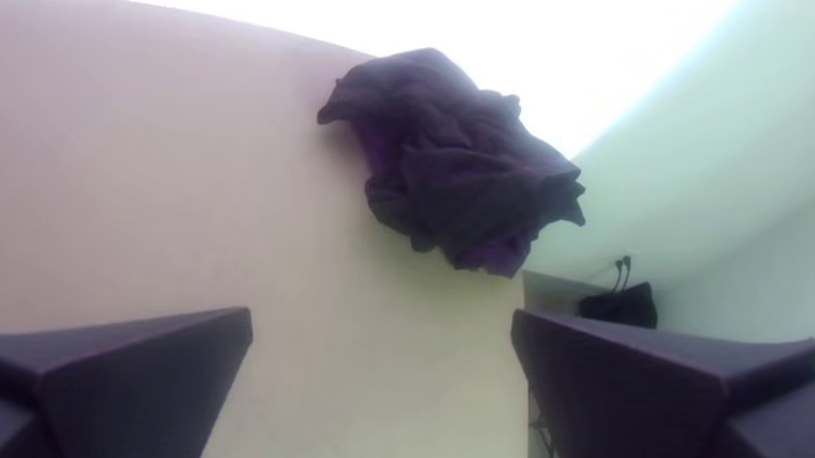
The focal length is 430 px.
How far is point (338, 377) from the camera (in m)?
0.350
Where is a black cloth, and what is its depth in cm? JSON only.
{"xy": [472, 184], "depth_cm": 37.4}
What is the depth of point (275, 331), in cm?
35.2
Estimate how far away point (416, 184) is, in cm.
38.4
